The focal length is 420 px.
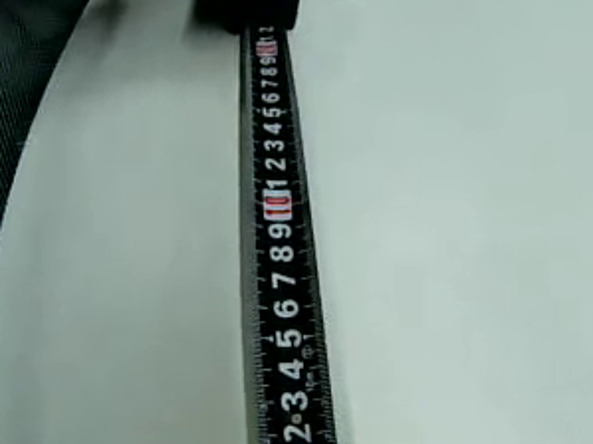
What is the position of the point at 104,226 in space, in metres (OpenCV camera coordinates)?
(-0.082, 0.001, 0.166)

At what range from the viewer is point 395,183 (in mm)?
171

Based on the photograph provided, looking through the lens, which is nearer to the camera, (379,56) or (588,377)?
(588,377)

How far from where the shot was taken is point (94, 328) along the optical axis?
0.475 feet

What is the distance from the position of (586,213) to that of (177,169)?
0.188m

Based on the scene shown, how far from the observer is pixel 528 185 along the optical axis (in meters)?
0.170

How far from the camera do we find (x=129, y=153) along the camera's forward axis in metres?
0.186

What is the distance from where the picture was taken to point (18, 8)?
0.233 meters

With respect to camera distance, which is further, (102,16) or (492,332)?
(102,16)

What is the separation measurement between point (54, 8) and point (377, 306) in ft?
1.063

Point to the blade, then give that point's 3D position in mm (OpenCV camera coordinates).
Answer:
[276, 236], at (-7, 5, 143)

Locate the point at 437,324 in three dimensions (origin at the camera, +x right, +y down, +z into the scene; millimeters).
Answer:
(51, 36, 142)

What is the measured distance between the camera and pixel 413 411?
0.418 ft

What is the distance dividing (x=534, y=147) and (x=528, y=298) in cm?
8.0

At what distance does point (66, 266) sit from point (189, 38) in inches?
5.90

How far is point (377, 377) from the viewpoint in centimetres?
13.3

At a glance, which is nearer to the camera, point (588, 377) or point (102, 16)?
point (588, 377)

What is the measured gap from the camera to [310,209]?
0.154m
